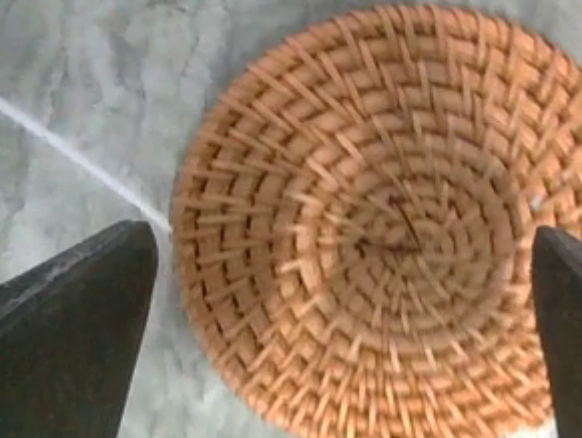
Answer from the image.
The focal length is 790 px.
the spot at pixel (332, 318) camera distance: 167 mm
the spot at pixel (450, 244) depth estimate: 162 mm
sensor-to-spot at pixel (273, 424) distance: 179 mm
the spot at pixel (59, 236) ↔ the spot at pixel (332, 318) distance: 59 mm
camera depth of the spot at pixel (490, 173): 158 mm
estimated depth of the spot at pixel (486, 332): 167 mm
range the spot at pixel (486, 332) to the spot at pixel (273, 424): 51 mm
